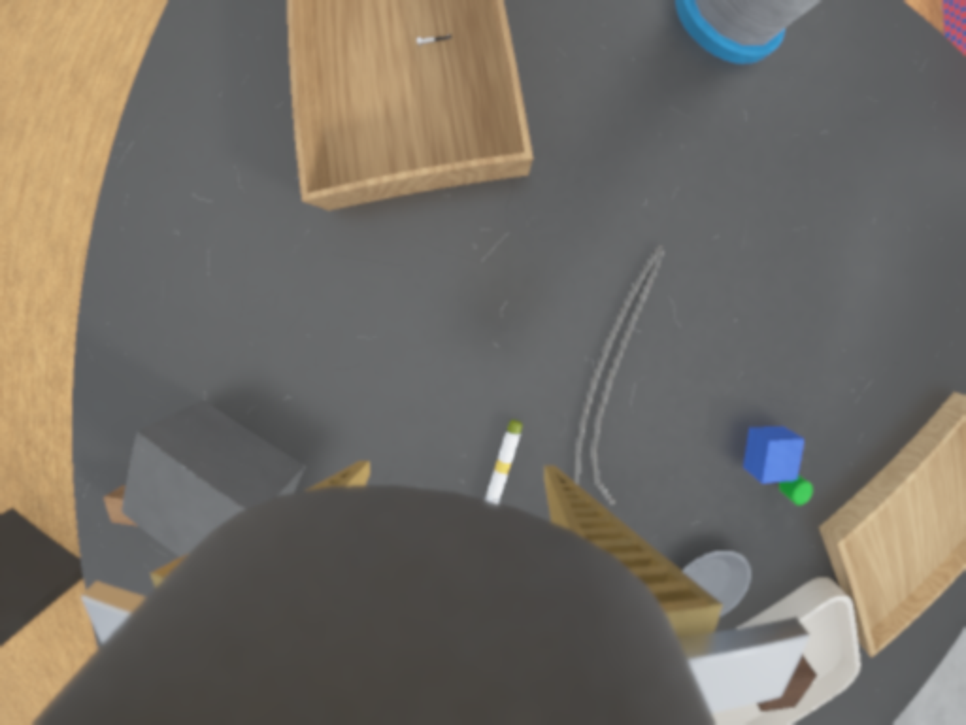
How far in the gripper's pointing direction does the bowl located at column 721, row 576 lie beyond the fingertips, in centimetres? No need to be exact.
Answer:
Roughly 19 cm.
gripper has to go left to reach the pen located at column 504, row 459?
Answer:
No.
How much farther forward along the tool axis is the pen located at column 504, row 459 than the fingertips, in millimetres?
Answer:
Roughly 187 mm.
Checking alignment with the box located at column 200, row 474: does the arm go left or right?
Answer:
Left.
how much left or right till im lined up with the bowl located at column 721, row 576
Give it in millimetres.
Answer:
213 mm right.
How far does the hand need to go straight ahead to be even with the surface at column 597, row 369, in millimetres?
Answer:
Roughly 192 mm.
